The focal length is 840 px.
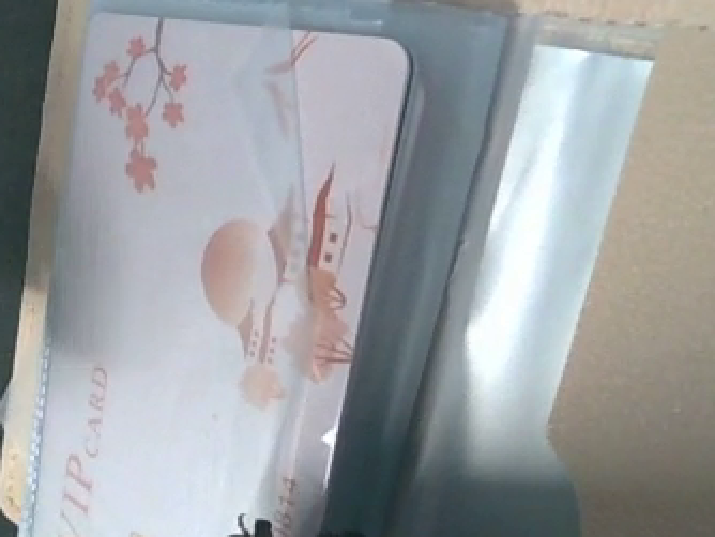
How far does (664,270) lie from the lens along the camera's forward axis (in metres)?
0.079

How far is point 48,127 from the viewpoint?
146 mm

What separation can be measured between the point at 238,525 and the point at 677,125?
67mm

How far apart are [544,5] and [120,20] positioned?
0.060 m

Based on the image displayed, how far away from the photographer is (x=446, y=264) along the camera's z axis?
9.2 centimetres

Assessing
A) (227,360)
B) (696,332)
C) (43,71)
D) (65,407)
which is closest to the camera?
(696,332)

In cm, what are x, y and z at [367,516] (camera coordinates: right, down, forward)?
(0.1, 2.8, 9.6)

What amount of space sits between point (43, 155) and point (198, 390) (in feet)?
0.213

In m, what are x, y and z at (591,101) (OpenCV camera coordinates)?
(0.023, -0.016, 0.085)

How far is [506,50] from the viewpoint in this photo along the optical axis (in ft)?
0.292

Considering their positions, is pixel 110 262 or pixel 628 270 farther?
pixel 110 262

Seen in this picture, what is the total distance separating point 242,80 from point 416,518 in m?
0.055

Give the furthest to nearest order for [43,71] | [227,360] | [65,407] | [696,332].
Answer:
1. [43,71]
2. [65,407]
3. [227,360]
4. [696,332]

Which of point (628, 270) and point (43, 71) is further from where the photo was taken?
point (43, 71)

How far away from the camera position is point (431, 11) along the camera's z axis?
9.0 centimetres

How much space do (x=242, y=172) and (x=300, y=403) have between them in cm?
2.8

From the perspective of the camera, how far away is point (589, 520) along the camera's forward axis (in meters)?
0.083

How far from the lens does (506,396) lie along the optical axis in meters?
0.089

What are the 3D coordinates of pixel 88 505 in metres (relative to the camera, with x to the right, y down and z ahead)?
(-0.040, 0.036, 0.121)

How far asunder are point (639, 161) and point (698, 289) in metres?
0.013

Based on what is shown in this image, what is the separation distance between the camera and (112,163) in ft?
0.381

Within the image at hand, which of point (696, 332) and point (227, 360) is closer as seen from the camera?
point (696, 332)

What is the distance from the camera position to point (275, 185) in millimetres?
97
